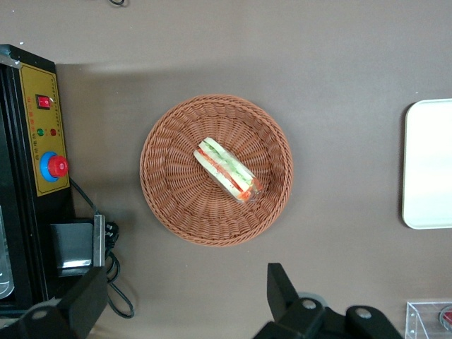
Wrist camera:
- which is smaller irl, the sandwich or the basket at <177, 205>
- the sandwich
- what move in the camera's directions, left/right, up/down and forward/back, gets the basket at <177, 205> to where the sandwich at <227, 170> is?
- 0.11 metres to the right; 0.07 metres up; 0.10 metres back
